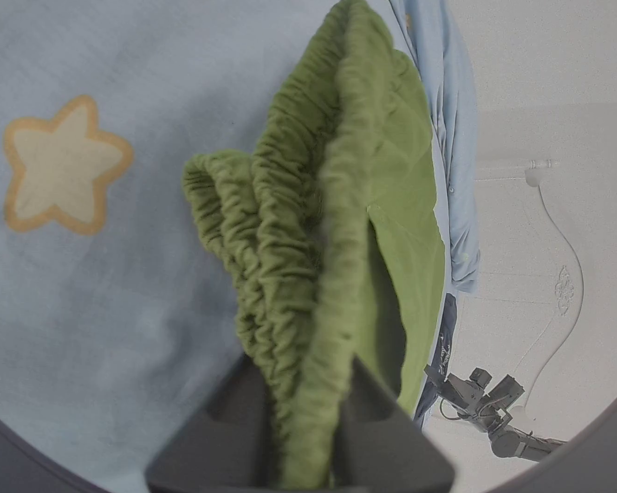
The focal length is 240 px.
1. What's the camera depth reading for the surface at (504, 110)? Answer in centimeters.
126.4 cm
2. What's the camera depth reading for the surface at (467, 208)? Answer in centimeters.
59.8 cm
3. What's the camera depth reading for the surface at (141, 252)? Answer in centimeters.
6.0 cm
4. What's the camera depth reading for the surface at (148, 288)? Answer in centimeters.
6.2 cm
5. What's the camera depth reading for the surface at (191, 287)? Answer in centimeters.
7.4 cm
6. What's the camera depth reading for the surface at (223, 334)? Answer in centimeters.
8.6 cm
